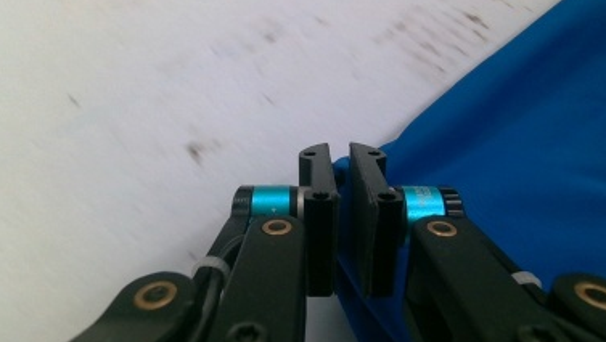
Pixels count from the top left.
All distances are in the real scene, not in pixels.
**Checking: how far is the point at column 458, row 16 from the point at column 262, row 268? Roughly is fine.**
21 cm

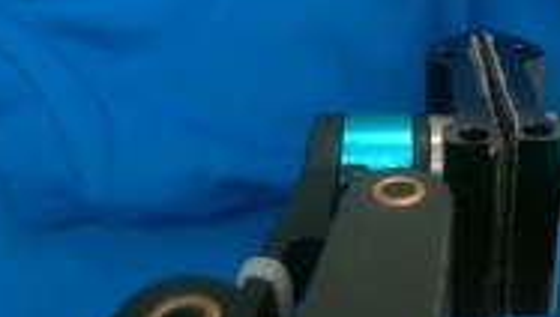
**Checking: how far is the point at column 288, row 249 from the point at column 214, row 34? Roughly is fine.**
8 cm

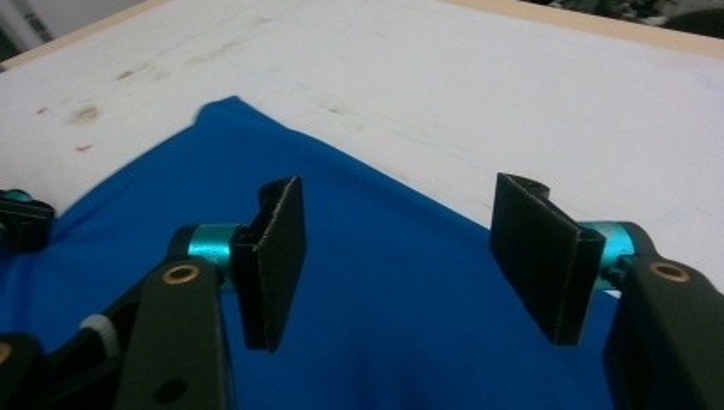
**Checking: how far is the point at column 132, row 139 from the point at column 618, row 26? Roughly is fine.**
43 cm

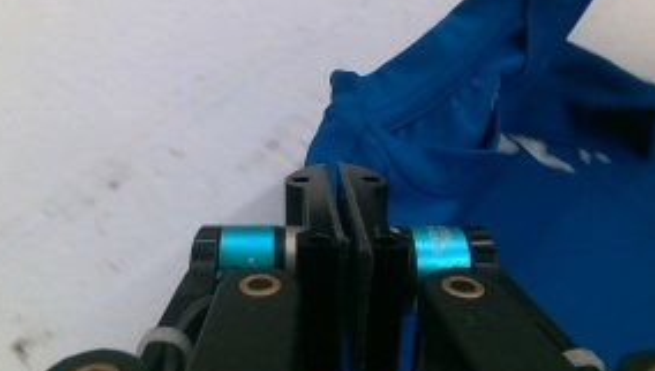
**Checking: how far is the point at column 273, row 282 from the point at column 640, row 289? Roughly is fine.**
20 cm

